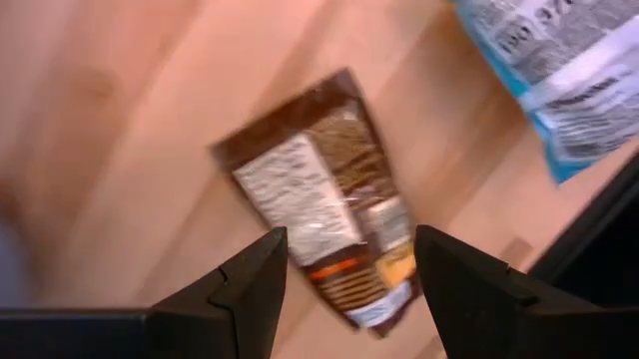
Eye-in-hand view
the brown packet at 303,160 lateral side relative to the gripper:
left
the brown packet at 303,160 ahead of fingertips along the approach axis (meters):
0.059
